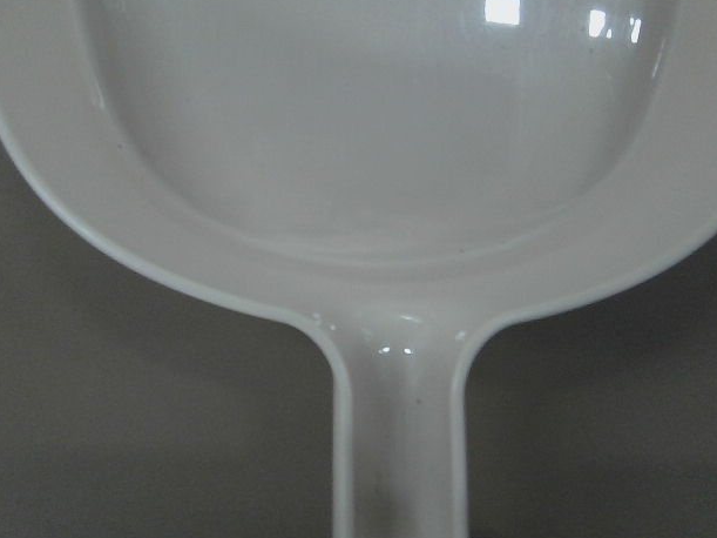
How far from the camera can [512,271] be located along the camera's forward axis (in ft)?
0.564

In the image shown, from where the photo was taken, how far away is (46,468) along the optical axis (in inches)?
7.26

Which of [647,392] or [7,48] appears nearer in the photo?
[7,48]

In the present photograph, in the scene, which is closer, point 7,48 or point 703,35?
point 7,48

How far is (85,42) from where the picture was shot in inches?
7.04

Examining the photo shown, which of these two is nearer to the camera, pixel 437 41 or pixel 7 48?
pixel 7 48

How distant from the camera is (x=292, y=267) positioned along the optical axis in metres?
0.176

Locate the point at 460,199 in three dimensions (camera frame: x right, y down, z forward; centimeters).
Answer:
(3.6, -2.4, 19.2)

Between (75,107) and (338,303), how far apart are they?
10.3 centimetres

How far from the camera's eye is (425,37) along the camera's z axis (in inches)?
7.59

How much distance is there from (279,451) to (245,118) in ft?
0.379

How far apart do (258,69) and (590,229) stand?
125 mm

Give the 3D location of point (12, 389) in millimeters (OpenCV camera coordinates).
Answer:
(-119, 41, 185)

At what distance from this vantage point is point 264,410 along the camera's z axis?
185 millimetres

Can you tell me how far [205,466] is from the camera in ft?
0.606

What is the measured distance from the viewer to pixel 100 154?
0.558 ft

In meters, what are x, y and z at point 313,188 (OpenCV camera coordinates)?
(-0.016, -0.028, 0.190)

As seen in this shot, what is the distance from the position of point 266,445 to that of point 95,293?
3.06 inches

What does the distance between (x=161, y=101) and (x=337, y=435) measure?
0.127m

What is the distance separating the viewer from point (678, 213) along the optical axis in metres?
0.160

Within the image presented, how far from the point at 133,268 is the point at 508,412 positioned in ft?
0.418
